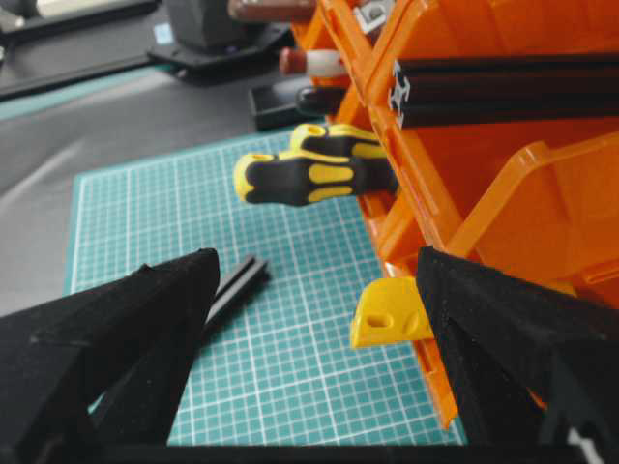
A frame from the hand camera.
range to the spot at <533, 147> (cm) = 17.0
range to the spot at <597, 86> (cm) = 24.5
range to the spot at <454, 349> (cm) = 13.0
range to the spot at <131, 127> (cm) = 67.0
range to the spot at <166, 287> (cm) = 11.6
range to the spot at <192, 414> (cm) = 43.8
